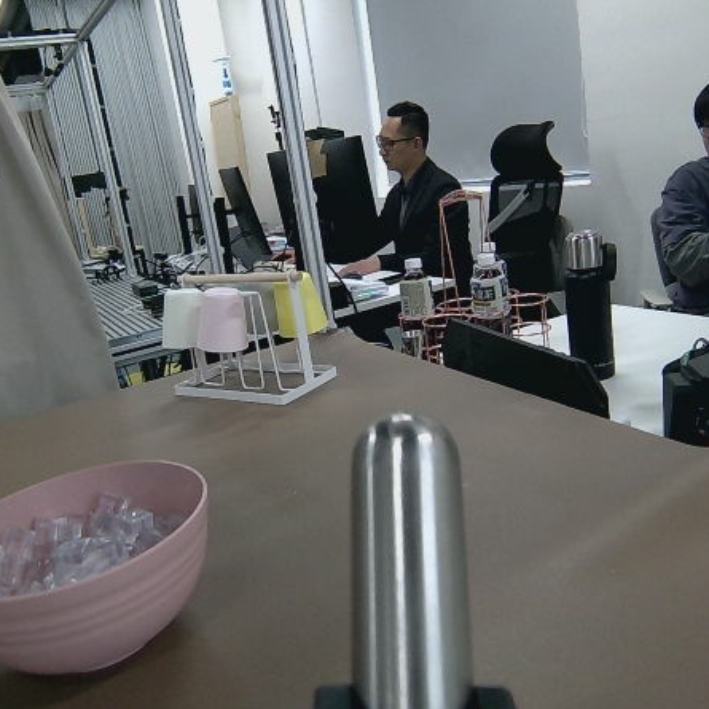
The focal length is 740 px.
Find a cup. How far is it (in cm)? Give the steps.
Location: (222, 313)
Opposite edges: (222, 287), (222, 351)
Size in pixels = 351 - 287 = 64 px
Actual size ≈ 9.3 cm
Depth = focal length × actual size / size in pixels = 740 × 9.3 / 64 = 107.5 cm
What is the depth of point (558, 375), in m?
0.91
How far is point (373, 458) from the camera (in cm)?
13.4
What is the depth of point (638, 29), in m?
2.83
